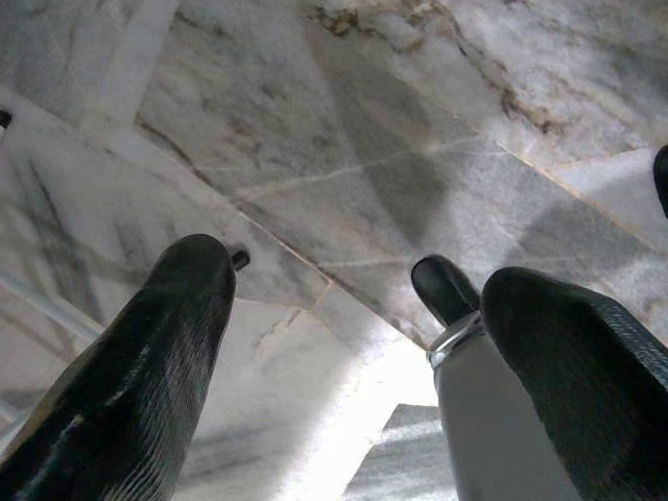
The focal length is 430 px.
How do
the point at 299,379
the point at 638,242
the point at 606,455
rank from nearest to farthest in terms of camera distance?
1. the point at 606,455
2. the point at 638,242
3. the point at 299,379

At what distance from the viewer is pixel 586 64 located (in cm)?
57.8

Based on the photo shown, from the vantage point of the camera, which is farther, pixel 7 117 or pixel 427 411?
pixel 7 117

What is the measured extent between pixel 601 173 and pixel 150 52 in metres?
0.74

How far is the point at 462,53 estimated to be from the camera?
0.61 m

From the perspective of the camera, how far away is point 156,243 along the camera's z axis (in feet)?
2.46

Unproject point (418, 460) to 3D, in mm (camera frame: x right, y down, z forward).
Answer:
(131, 333, 681)

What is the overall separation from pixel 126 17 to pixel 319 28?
346 millimetres

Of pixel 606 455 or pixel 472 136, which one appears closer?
pixel 606 455

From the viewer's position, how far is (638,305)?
59.9 centimetres

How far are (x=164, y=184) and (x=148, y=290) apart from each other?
0.72 meters

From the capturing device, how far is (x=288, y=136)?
0.67 m

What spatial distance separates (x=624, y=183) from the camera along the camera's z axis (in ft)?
1.91

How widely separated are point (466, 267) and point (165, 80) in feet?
1.91

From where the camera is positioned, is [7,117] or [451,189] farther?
[7,117]

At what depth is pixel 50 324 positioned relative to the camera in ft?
2.75

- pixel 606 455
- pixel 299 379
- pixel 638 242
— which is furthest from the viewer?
pixel 299 379

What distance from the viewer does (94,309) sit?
79.9 centimetres

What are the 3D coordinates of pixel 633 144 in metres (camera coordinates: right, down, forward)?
(0.408, -0.152, 0.576)

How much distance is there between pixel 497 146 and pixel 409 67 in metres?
0.17

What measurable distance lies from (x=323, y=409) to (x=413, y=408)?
0.494 ft

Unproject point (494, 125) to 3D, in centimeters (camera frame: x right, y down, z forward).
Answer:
(22.9, -18.7, 60.9)

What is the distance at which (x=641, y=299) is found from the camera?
597mm
